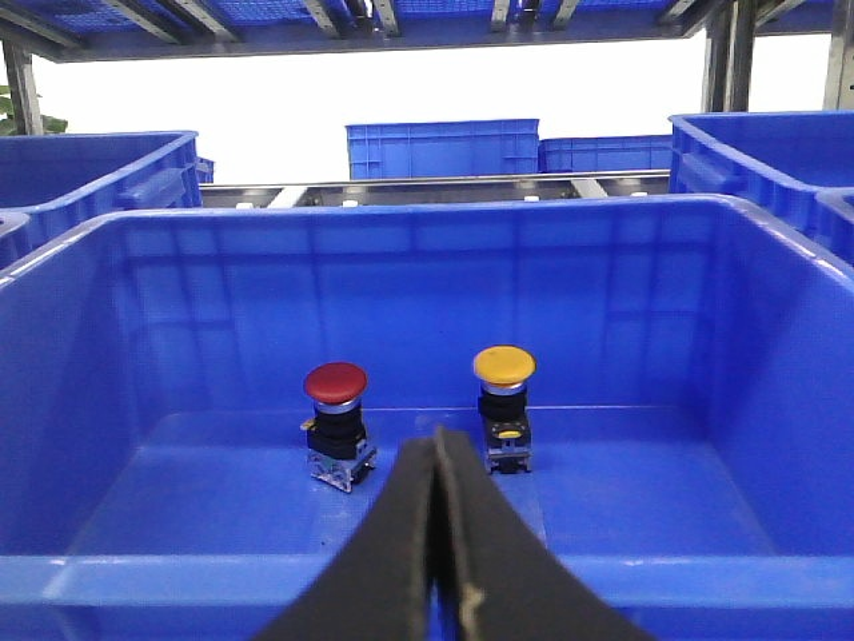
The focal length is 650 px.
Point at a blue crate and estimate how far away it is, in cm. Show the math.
Pixel: (478, 147)
Edge pixels: (350, 152), (537, 146)
Size in pixels = √((537 − 350)² + (152 − 146)²) = 187 px
Actual size ≈ 38.0 cm
Distance = focal length × actual size ÷ size in pixels = 650 × 38.0 ÷ 187 = 132.1 cm
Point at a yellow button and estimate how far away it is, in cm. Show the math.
Pixel: (502, 363)
Edge pixels: (474, 365), (535, 365)
Size in pixels = 535 − 474 = 61 px
Actual size ≈ 3.7 cm
Distance = focal length × actual size ÷ size in pixels = 650 × 3.7 ÷ 61 = 39.4 cm
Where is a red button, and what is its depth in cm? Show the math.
Pixel: (334, 383)
Edge pixels: (304, 383), (366, 383)
Size in pixels = 366 − 304 = 62 px
Actual size ≈ 3.7 cm
Distance = focal length × actual size ÷ size in pixels = 650 × 3.7 ÷ 62 = 38.8 cm
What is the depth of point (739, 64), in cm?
161.0
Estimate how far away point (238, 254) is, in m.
0.44
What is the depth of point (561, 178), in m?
1.03
